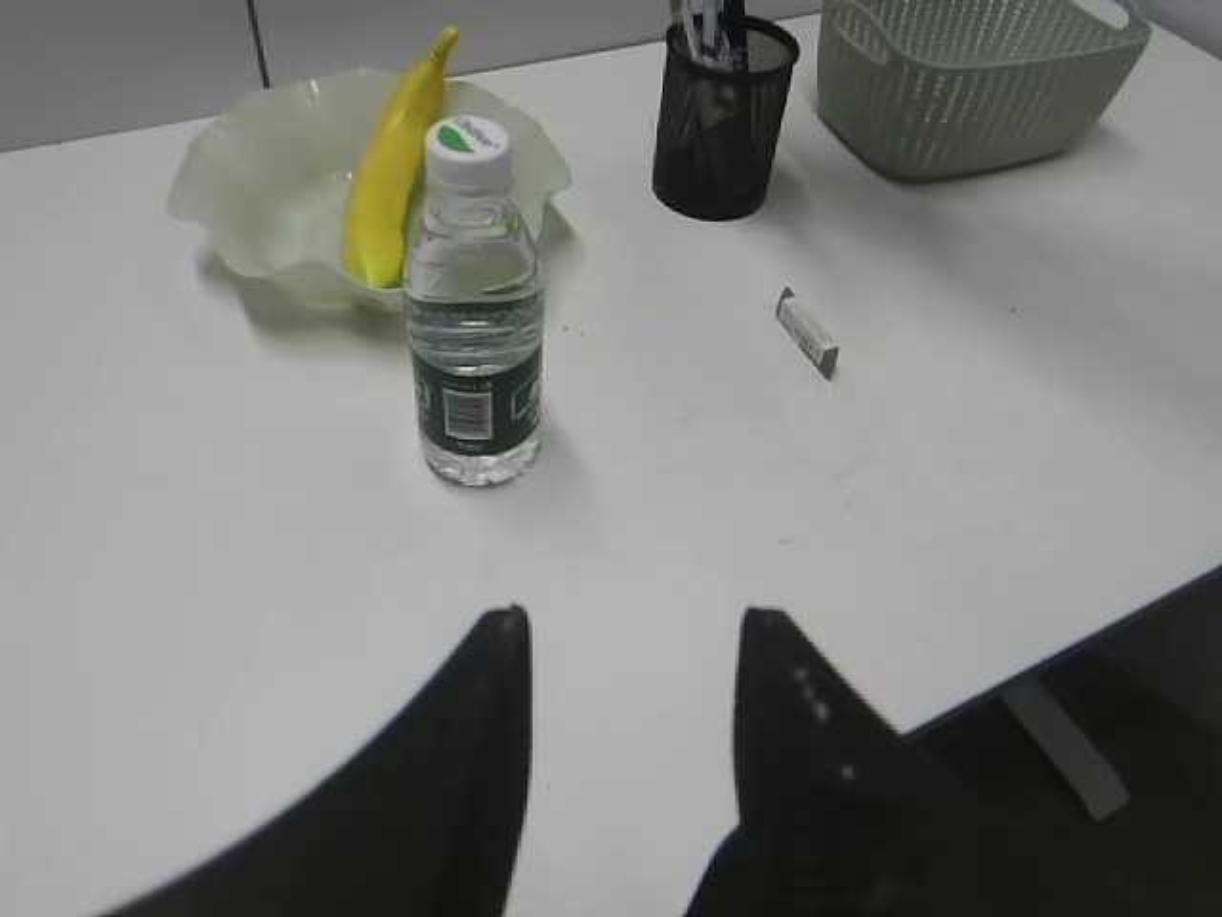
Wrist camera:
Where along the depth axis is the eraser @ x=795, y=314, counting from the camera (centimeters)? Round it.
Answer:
54 cm
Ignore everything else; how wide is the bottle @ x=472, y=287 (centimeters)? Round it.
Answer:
5 cm
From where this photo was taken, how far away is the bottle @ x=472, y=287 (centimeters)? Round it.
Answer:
37 cm
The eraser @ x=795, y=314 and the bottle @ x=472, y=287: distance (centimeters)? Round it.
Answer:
23 cm
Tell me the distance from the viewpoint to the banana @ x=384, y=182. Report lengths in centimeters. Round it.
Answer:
54 cm
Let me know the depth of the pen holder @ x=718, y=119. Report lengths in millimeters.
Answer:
568 mm
